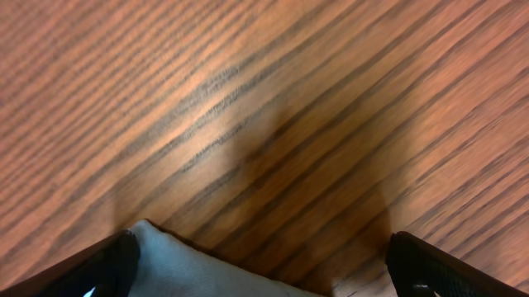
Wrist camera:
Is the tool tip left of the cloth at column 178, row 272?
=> nope
